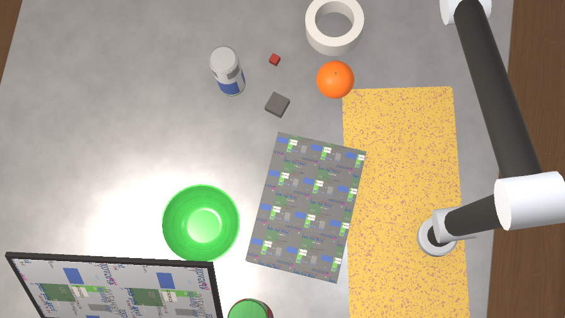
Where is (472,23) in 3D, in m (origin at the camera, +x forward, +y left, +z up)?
(0.875, -0.247, 0.176)

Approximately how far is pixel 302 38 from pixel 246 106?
0.179 meters

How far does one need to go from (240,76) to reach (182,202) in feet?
0.850

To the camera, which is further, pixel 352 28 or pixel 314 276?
pixel 352 28

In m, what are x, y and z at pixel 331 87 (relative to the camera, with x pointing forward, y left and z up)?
(1.259, -0.091, 0.134)

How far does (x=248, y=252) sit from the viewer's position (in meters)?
1.226

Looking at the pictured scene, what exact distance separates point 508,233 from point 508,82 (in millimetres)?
1166

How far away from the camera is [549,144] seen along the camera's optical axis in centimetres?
191.6

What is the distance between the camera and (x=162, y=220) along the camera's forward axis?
1.237 m

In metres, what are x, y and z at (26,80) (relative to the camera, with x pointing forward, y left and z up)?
(1.362, 0.517, 0.159)

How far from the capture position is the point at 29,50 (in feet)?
4.520

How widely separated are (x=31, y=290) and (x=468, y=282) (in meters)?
0.770

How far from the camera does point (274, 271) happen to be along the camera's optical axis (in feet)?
4.077

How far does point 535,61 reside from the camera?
6.486 feet

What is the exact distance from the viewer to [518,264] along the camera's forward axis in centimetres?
184.3

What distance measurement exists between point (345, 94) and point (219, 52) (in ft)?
0.831

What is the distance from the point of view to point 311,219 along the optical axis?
123.4 cm

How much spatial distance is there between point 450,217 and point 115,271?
536mm

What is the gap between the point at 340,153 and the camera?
49.62 inches
